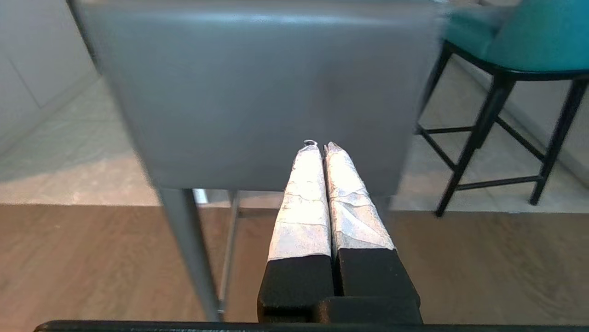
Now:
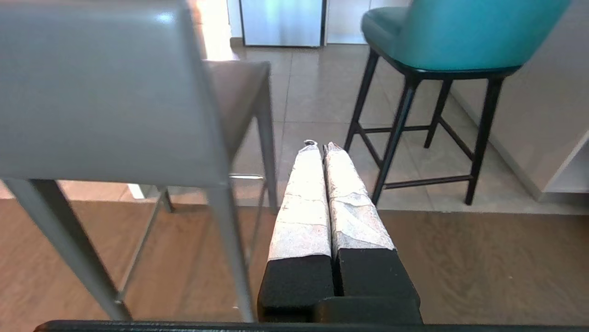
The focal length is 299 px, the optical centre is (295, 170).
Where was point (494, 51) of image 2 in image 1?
out of view
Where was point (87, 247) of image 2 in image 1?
[205, 256]
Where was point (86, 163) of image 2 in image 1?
[258, 170]
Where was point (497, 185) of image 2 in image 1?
[558, 185]
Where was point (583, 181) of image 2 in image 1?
out of view
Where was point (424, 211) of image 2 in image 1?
[491, 212]
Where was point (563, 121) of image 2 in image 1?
out of view
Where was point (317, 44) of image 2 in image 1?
hidden
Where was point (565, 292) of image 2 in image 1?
out of view
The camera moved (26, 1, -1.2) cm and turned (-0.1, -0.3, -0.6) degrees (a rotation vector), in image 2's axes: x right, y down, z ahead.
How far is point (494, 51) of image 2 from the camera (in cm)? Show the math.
Same point in image 1: out of view, so can't triangulate
Depth ≈ 73.2 cm
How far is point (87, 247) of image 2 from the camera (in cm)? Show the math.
Same point in image 1: (205, 256)
Lens distortion: small
With the camera's turn undone = (205, 256) rotated by (0.1, 0.3, 0.6) degrees = (206, 254)
Parallax in x = 206 − 87 = 119 px
Pixels from centre = 206 − 295 = -89 px
Depth = (focal length × move right − pixels from centre × move ahead) ÷ parallax = (299 × 26 − (-89) × (-1.2)) ÷ 119 = (7774 − 106.8) ÷ 119 = 7667.2 ÷ 119 = 64.4 cm
